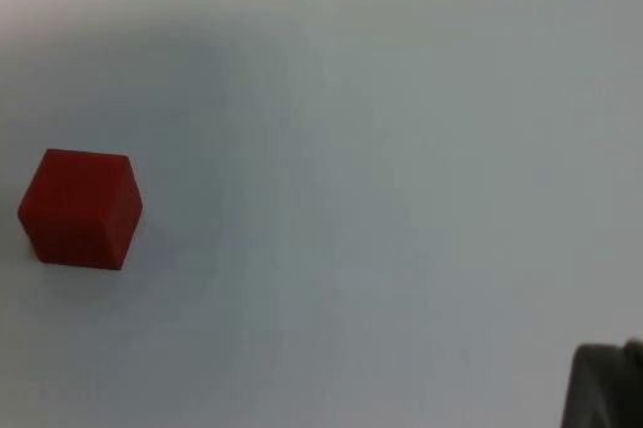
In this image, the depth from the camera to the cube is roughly 42.1 cm.
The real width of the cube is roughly 7.3 cm.
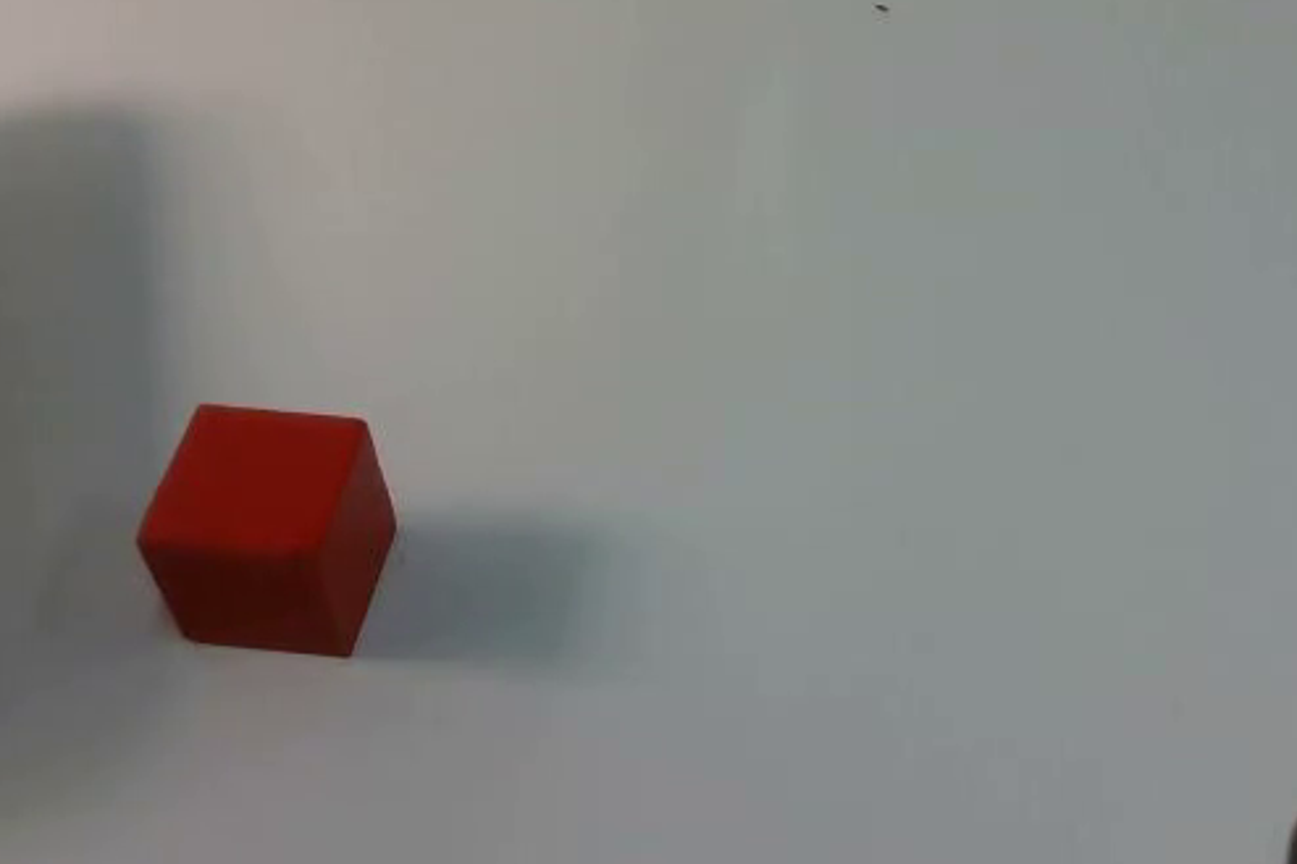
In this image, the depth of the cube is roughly 42.0 cm.
